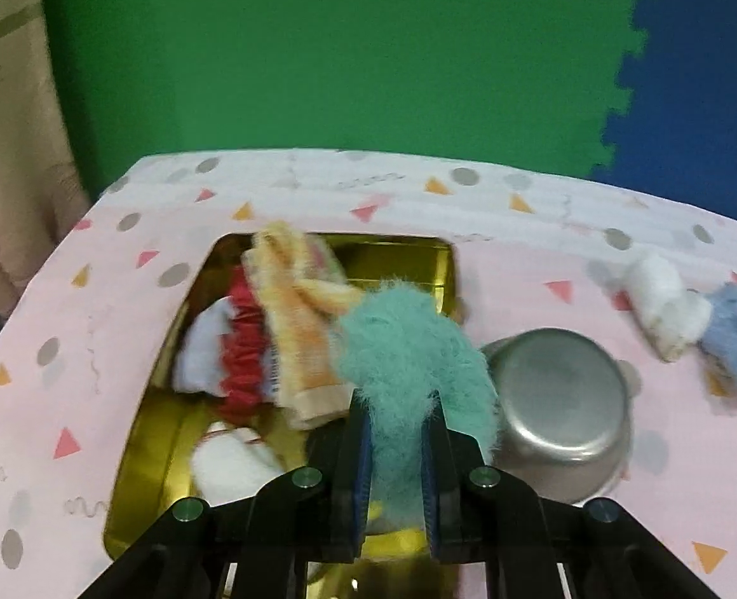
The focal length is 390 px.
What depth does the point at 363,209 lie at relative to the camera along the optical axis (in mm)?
368

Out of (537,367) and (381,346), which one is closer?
(381,346)

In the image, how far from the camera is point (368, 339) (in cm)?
12.8

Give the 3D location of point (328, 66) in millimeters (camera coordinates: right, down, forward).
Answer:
(-48, -257, 377)

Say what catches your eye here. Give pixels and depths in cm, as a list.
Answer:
- gold tin (146, 411): 19.4 cm

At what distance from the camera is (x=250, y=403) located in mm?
220

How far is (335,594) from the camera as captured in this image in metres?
0.16

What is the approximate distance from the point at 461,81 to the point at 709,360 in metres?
0.36

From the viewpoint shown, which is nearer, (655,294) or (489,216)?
(655,294)

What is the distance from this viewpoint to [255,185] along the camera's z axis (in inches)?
15.98

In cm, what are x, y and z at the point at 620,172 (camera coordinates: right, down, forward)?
(30.1, -15.5, 38.4)

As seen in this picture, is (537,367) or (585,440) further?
(537,367)

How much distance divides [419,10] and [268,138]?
241 mm

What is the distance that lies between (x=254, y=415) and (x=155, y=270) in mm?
192

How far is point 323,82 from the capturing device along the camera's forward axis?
1.287ft

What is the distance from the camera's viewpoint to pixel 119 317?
294mm

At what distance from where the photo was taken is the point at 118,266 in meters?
0.34

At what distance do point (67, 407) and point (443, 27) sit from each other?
48.5 centimetres
